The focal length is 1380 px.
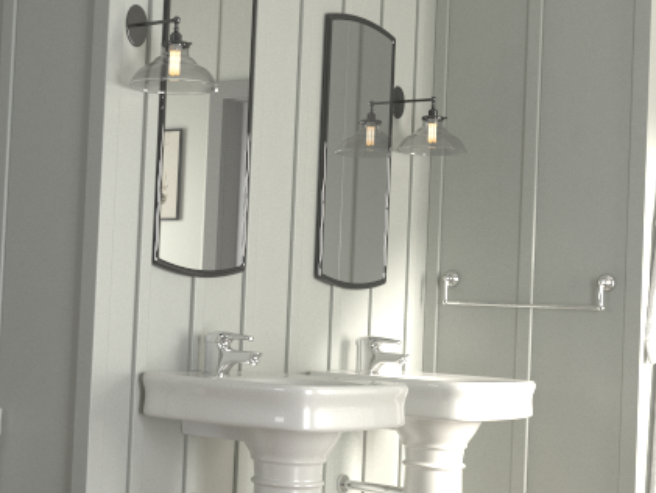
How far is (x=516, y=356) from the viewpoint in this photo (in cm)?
477

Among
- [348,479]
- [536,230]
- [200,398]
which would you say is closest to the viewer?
[200,398]

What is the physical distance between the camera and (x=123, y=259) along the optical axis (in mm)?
3562

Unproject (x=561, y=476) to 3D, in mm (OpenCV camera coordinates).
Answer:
(754, 754, 4669)

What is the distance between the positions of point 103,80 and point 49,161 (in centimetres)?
28

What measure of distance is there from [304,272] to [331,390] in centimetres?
96

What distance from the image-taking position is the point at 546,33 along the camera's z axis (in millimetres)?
4803

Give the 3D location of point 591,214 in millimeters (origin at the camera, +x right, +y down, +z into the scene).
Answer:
(848, -104, 4677)

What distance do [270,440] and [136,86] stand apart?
38.5 inches

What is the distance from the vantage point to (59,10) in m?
3.60

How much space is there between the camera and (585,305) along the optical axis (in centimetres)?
467

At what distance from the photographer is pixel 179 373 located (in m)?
3.69

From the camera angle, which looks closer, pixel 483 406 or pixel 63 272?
pixel 63 272

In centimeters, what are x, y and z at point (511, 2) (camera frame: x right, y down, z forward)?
(62, -84, 487)

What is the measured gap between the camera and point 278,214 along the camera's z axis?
4172 mm

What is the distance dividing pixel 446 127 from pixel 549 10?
1.72 feet

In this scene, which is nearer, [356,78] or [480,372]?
[356,78]

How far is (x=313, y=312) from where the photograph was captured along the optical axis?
4347mm

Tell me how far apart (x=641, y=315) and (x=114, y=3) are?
80.2 inches

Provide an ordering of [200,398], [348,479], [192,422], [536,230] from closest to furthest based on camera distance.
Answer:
[200,398], [192,422], [348,479], [536,230]

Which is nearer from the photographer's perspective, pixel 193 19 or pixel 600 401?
pixel 193 19

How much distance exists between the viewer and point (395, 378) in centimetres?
410

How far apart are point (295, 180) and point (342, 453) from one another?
3.01ft
